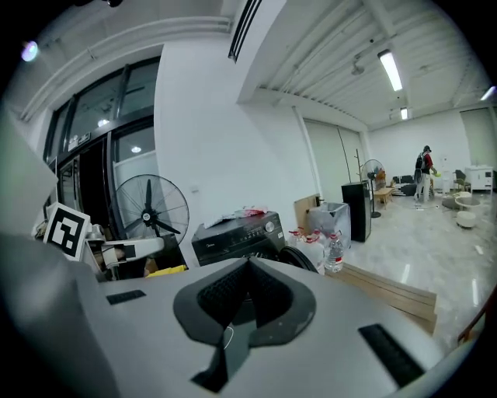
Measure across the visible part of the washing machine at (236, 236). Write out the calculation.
Real size ≈ 59.1 cm
Endpoints: (191, 240), (283, 232)
Size in pixels = √((283 − 191)² + (240 − 232)²) = 92 px
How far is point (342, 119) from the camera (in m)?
2.42
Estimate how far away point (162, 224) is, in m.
0.92
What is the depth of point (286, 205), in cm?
167.9
